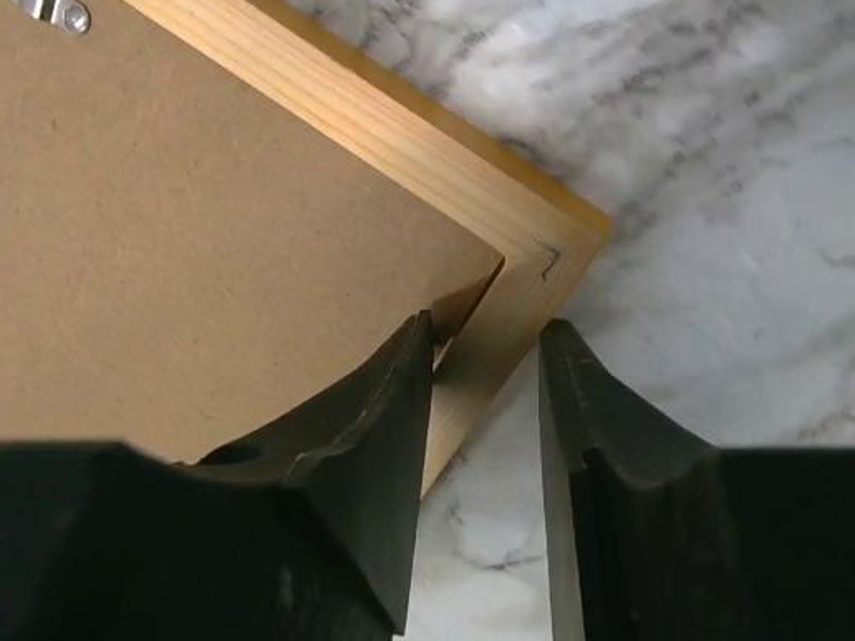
The sideways correction needed to align the end effector with the brown backing board at (196, 260) is 7.2 cm left.
The TCP must translate sideways to align with the small metal clip at (45, 4), by 9.8 cm left.
In the gripper's forward direction, the gap from the tips to the brown backing board at (196, 260) measures 1.7 cm.
